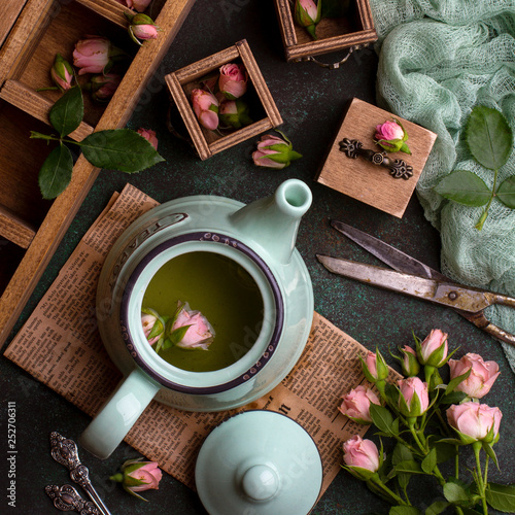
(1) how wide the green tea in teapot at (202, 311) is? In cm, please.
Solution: 8.3
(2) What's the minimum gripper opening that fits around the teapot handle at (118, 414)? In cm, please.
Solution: 2.3
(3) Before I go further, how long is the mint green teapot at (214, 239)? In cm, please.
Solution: 22.5
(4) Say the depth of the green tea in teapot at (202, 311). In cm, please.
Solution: 56.5
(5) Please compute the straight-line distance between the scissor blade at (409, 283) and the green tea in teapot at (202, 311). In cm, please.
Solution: 16.7
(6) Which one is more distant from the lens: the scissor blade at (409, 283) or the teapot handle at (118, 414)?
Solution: scissor blade
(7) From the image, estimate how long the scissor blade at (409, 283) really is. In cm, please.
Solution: 13.8
